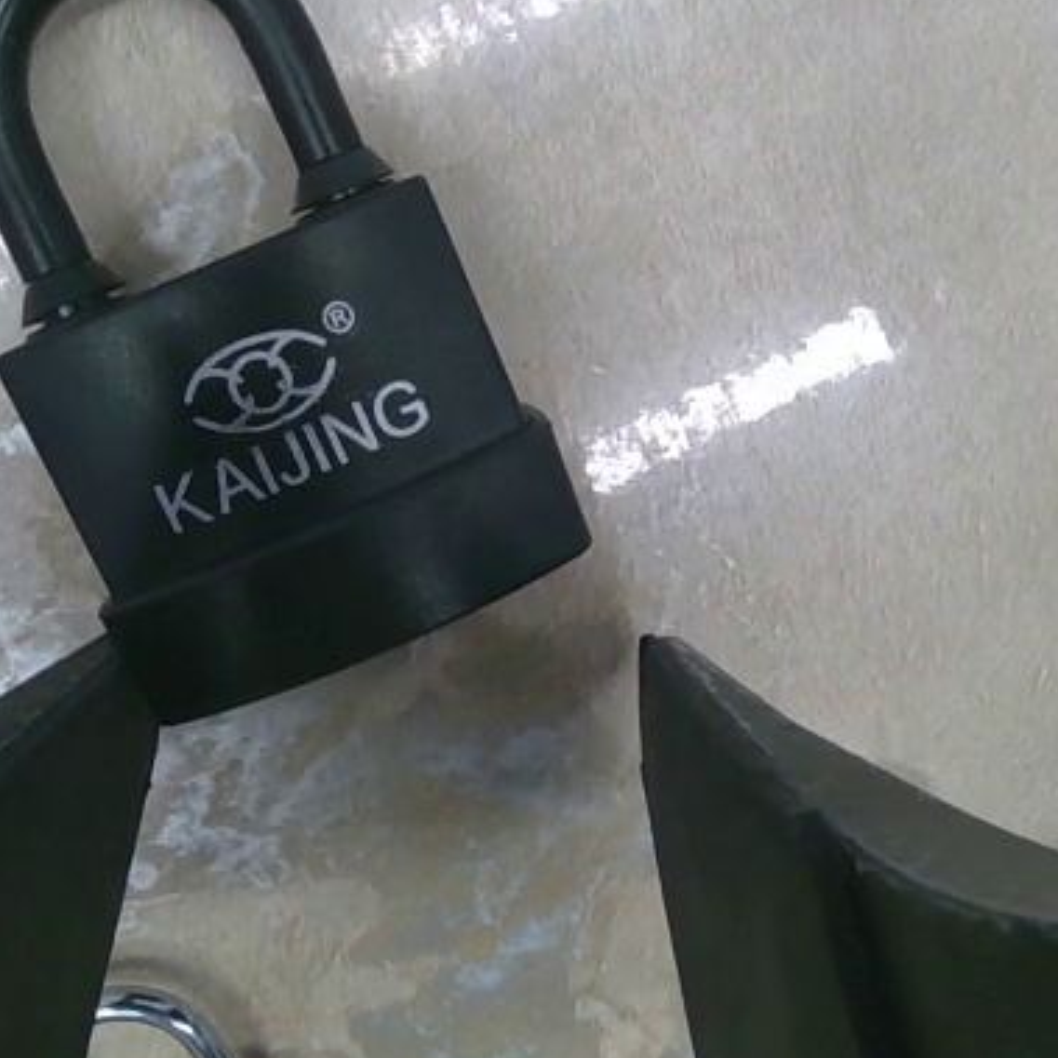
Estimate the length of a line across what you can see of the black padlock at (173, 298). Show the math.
Physical span ≈ 5.1 cm
Edges: (2, 372), (428, 191)
Span in the image = √((428 - 2)² + (372 - 191)²) = 463 px
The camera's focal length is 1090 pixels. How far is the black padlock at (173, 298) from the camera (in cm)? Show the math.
Distance from the camera = focal length · physical span / span in the image = 1090 · 5.1 / 463 = 12.0 cm
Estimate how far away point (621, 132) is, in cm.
14.0
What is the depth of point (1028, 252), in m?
0.15
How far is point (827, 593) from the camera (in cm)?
16.0
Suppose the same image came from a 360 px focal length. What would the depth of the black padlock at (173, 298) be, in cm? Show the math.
Distance from the camera = focal length · physical span / span in the image = 360 · 5.1 / 463 = 4.0 cm
